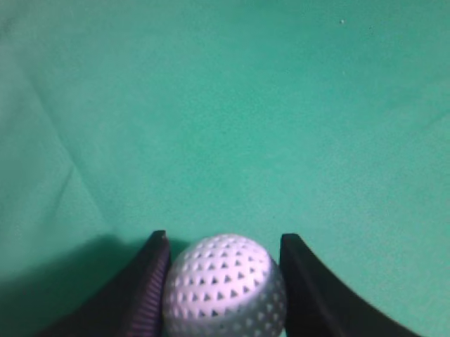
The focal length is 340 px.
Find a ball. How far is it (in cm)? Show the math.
Position in the image: (223, 288)
Endpoints: (164, 285), (284, 285)
Span in the image = 284 − 164 = 120 px
Actual span ≈ 3.4 cm
Depth = focal length × actual span / span in the image = 340 × 3.4 / 120 = 9.6 cm
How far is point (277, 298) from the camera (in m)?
0.10
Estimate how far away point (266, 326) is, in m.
0.09
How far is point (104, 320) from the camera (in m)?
0.07
